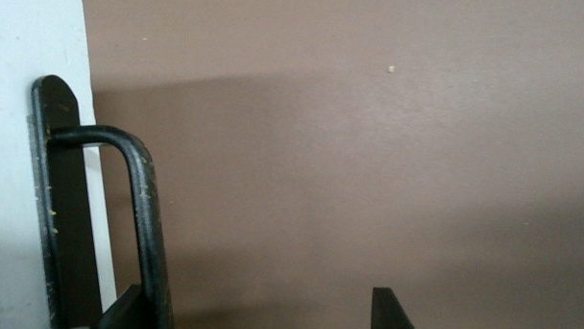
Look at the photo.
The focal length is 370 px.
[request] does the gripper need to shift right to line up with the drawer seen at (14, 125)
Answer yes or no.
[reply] No
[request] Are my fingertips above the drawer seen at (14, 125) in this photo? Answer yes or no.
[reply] No
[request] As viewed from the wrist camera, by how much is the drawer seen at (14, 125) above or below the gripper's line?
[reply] Up: 80 millimeters
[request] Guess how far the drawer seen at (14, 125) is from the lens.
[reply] 140 millimeters
